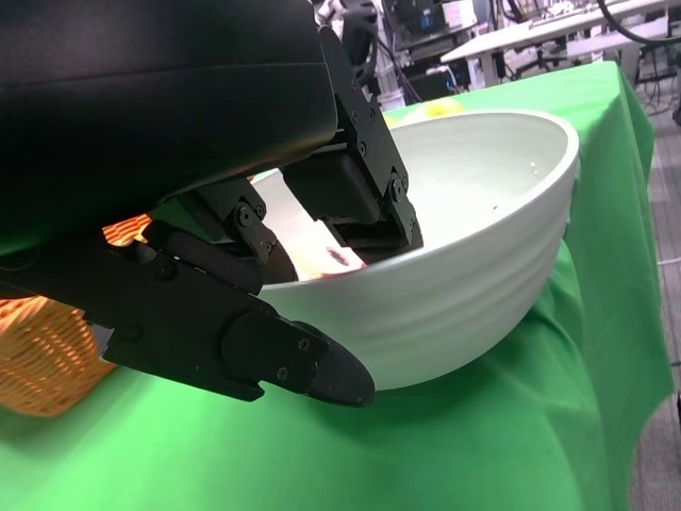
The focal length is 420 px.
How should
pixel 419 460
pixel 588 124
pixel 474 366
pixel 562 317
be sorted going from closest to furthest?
pixel 419 460
pixel 474 366
pixel 562 317
pixel 588 124

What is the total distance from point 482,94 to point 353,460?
744 mm

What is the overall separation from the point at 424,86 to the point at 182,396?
3284 mm

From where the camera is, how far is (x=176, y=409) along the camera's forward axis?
0.820 feet

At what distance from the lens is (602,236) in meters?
0.44

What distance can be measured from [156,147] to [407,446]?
0.523 feet

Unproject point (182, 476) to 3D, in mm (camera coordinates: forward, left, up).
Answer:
(203, 81, -108)

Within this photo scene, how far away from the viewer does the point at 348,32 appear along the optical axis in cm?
192.0

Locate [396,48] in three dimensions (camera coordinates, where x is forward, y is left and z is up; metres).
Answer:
(3.213, -0.376, 1.602)

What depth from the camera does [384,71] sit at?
8.831ft

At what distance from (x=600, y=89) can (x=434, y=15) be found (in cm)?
337.7

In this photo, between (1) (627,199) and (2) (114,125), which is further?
(1) (627,199)

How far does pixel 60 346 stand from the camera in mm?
269

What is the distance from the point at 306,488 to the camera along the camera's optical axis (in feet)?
0.58

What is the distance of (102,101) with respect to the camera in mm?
63

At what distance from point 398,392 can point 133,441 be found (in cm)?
15.6

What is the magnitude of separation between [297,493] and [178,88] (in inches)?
6.56

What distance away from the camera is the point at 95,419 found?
0.27m

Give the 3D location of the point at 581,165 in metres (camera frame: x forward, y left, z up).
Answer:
(0.395, -0.223, 0.086)

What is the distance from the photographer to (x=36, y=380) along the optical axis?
26.5 centimetres

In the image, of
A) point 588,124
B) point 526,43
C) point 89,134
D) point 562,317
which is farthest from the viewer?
point 526,43

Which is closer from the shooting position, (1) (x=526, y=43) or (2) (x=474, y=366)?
(2) (x=474, y=366)

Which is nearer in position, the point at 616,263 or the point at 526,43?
the point at 616,263
